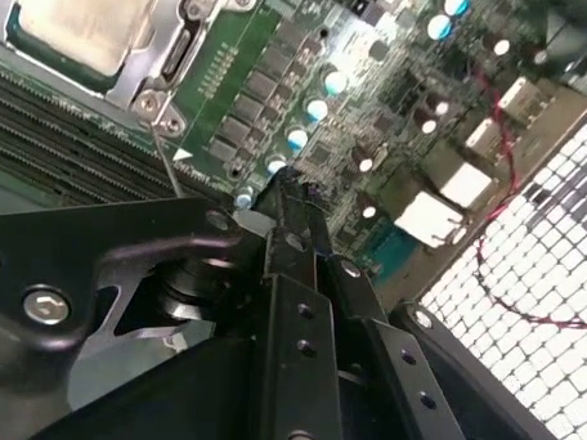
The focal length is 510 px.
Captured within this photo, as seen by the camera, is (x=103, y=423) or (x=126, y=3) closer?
(x=103, y=423)

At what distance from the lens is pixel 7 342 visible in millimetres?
61

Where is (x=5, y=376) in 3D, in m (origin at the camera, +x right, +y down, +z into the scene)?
(-0.038, 0.021, 0.063)

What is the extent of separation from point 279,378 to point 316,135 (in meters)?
0.152

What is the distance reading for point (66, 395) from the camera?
0.068 m

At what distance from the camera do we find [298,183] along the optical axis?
0.160 meters

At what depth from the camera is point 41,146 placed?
203mm

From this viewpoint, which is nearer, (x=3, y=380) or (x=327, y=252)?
(x=3, y=380)

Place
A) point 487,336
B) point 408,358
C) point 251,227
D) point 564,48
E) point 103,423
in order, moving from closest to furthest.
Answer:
point 103,423 < point 408,358 < point 251,227 < point 487,336 < point 564,48

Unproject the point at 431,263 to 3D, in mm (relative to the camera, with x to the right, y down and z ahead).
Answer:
(56, 18, 212)

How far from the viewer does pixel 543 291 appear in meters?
0.161

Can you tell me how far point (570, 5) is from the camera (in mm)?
189

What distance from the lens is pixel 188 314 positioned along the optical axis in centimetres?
10.7

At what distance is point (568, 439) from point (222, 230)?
4.03 inches

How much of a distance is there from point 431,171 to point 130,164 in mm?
123

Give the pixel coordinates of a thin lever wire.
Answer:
[165, 160]

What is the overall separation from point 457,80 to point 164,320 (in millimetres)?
154

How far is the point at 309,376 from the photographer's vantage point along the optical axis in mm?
76
